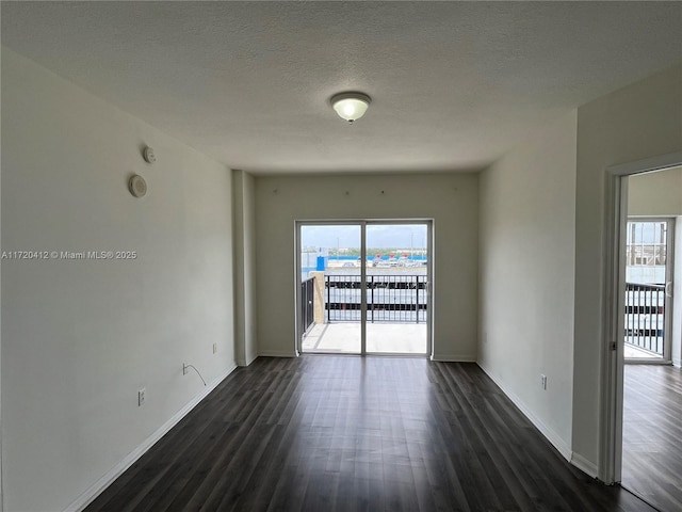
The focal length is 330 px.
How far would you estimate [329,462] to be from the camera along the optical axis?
2.32 m

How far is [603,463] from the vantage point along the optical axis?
83.3 inches

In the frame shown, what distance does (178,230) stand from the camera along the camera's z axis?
2969mm

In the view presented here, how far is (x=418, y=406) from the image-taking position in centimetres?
312

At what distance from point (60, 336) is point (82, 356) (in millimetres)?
208

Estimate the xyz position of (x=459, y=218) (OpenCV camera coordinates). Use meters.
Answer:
(1.59, -0.51, 4.37)

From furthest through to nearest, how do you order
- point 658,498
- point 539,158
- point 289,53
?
point 539,158 > point 658,498 > point 289,53

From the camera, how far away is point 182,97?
2.08 metres

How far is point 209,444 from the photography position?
8.44 ft

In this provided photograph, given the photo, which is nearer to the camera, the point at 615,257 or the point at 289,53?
the point at 289,53

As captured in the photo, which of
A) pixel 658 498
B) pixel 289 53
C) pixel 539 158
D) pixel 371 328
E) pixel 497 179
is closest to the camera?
pixel 289 53

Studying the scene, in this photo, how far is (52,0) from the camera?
4.09 ft

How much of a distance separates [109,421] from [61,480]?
1.24ft

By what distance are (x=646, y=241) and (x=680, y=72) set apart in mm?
3407

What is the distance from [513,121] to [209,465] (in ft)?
11.1

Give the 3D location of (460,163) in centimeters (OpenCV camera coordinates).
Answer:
(140, -107, 381)

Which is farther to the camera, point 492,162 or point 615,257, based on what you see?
point 492,162

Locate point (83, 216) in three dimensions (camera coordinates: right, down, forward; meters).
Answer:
(-1.55, -0.24, 1.98)

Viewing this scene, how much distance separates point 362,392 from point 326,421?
0.68 metres

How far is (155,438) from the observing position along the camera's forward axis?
262cm

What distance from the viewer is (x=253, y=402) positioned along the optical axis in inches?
127

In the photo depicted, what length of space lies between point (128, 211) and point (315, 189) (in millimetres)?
2540

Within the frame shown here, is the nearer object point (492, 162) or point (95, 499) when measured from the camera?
point (95, 499)
